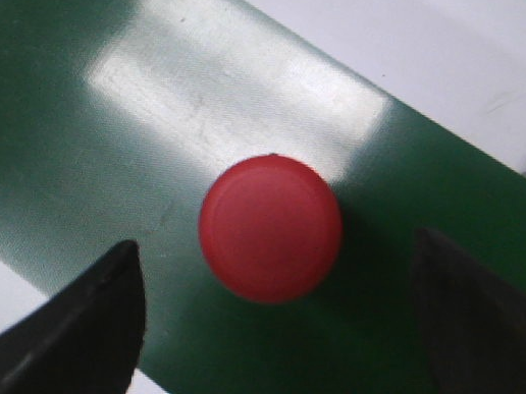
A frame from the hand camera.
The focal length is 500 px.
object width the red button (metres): 0.040
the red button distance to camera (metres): 0.138
